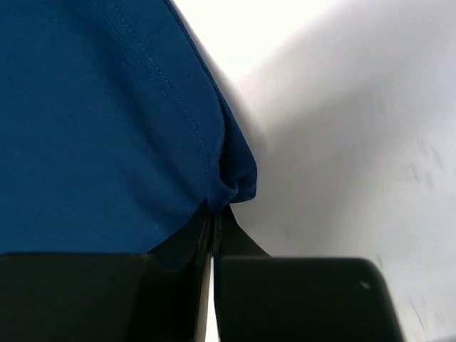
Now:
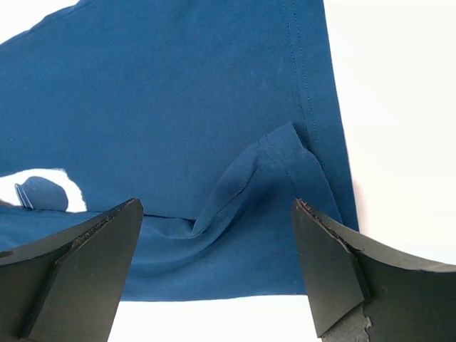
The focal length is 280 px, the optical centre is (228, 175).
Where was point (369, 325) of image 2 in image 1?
on the gripper
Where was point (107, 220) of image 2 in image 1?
on the gripper
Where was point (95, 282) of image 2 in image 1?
on the gripper
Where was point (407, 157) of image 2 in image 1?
out of view
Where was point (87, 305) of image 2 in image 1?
on the gripper
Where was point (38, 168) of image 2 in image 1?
out of view
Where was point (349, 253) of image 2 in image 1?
on the gripper
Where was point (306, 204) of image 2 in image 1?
on the gripper
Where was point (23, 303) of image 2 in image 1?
on the gripper
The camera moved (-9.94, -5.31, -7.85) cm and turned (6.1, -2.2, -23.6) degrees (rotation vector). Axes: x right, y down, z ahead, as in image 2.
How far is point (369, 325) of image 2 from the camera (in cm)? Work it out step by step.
In image 1: it moves with the camera, so can't triangulate
Depth ≈ 7.2 cm
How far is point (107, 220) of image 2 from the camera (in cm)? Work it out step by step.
In image 1: it moves with the camera, so can't triangulate
Depth ≈ 10.8 cm
